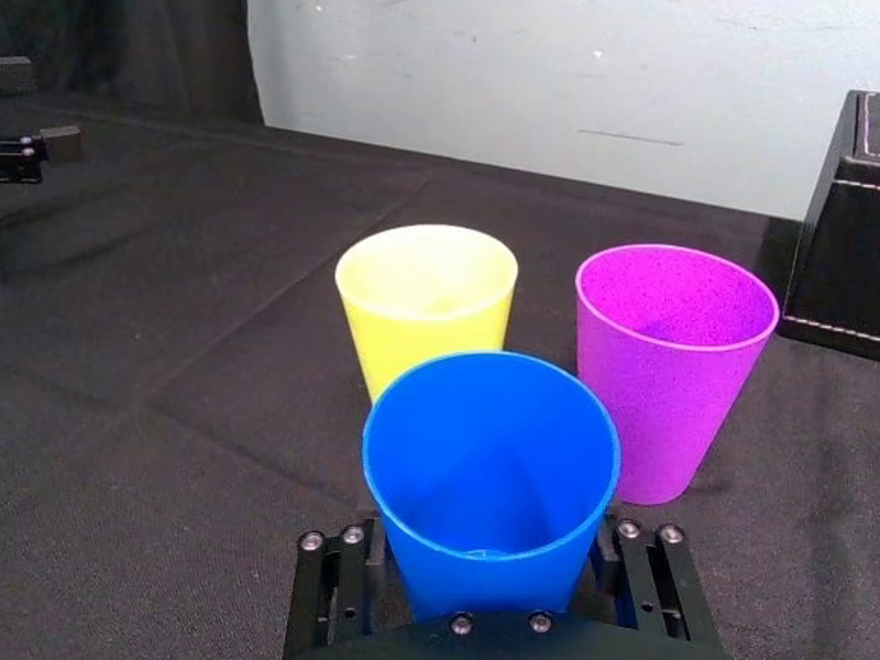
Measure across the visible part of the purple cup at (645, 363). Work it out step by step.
Actual size ≈ 5.4 cm
Edges: (577, 326), (729, 409)
Size in the image = sqrt((729 - 577)^2 + (409 - 326)^2) = 173 px
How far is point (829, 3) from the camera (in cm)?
54.3
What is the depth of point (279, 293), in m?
0.349
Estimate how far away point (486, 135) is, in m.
0.788
